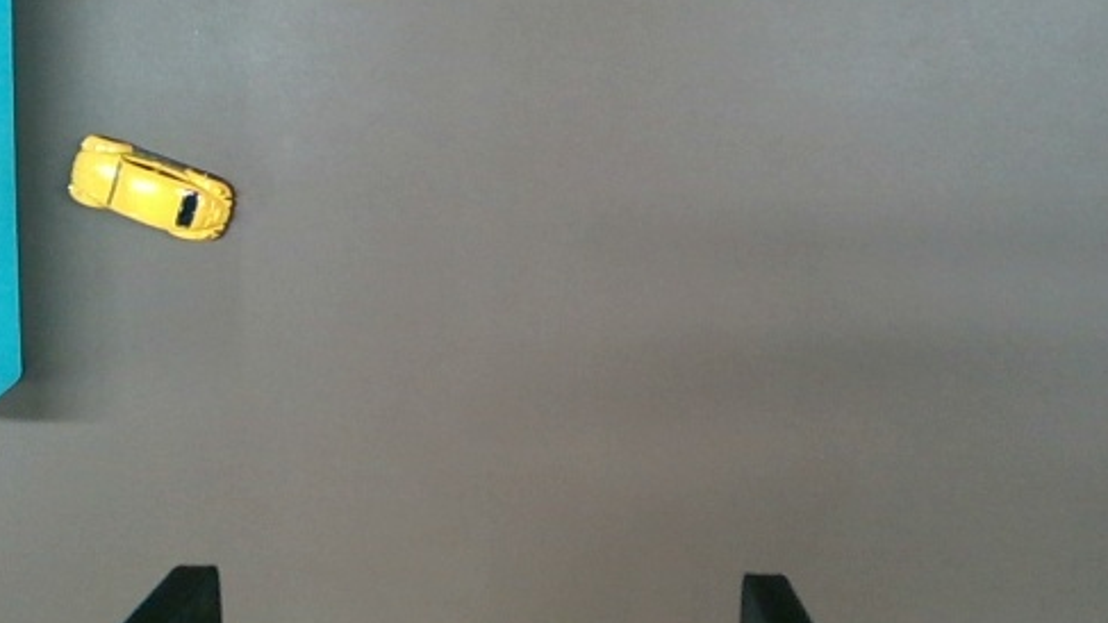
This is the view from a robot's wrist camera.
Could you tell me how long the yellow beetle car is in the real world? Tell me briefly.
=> 10.7cm or so.
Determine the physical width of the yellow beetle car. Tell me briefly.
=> My estimate is 4.6cm.
